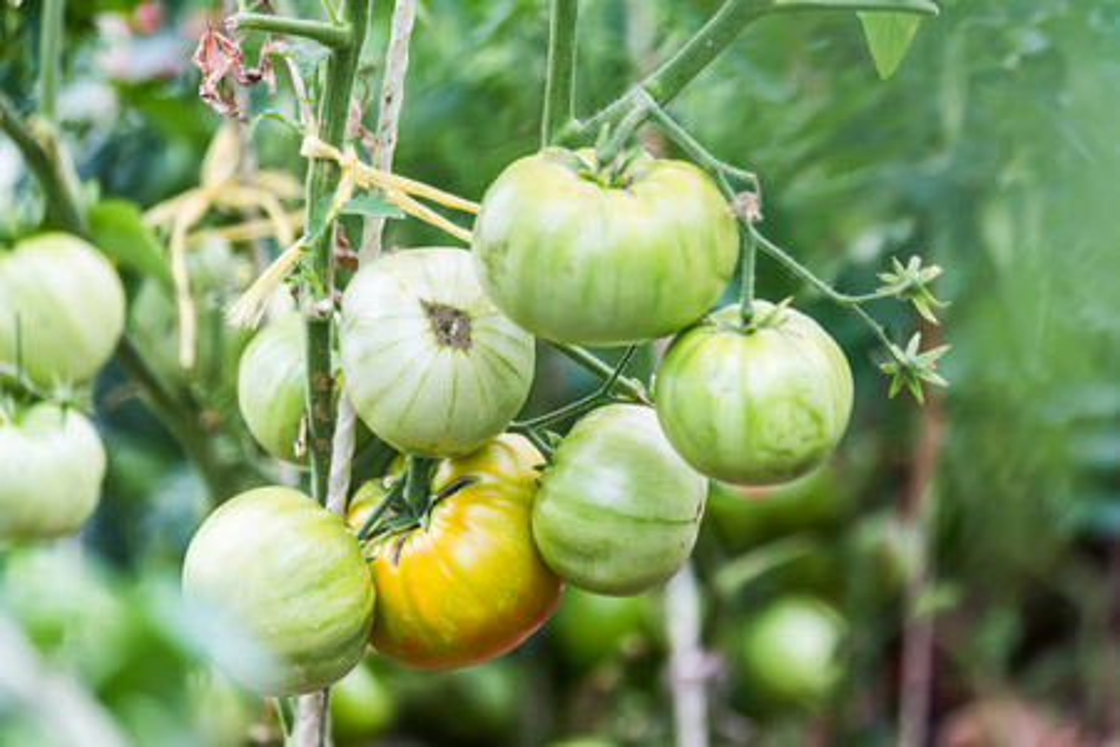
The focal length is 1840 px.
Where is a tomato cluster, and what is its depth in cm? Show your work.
Position in the image: (464, 399)
Edges: (215, 638), (737, 250)
Apparent size = √((737 − 215)² + (638 − 250)²) = 650 px
Actual size ≈ 21.6 cm
Distance from the camera = focal length × actual size ÷ apparent size = 1840 × 21.6 ÷ 650 = 61.1 cm
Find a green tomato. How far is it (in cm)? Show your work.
Position in the image: (603, 247)
Edges: (474, 245), (737, 250)
Apparent size = √((737 − 474)² + (250 − 245)²) = 263 px
Actual size ≈ 8.0 cm
Distance from the camera = focal length × actual size ÷ apparent size = 1840 × 8.0 ÷ 263 = 56.0 cm
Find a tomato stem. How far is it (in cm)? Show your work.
Position in the image: (606, 372)
Edges: (551, 344), (650, 402)
Apparent size = √((650 − 551)² + (402 − 344)²) = 115 px
Actual size ≈ 4.2 cm
Distance from the camera = focal length × actual size ÷ apparent size = 1840 × 4.2 ÷ 115 = 67.2 cm
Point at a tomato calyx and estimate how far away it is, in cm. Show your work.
Position in the image: (601, 168)
Edges: (548, 158), (638, 173)
Apparent size = √((638 − 548)² + (173 − 158)²) = 91 px
Actual size ≈ 2.8 cm
Distance from the camera = focal length × actual size ÷ apparent size = 1840 × 2.8 ÷ 91 = 56.6 cm
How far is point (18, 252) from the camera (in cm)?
84.4
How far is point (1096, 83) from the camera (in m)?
0.866
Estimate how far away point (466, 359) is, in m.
0.610
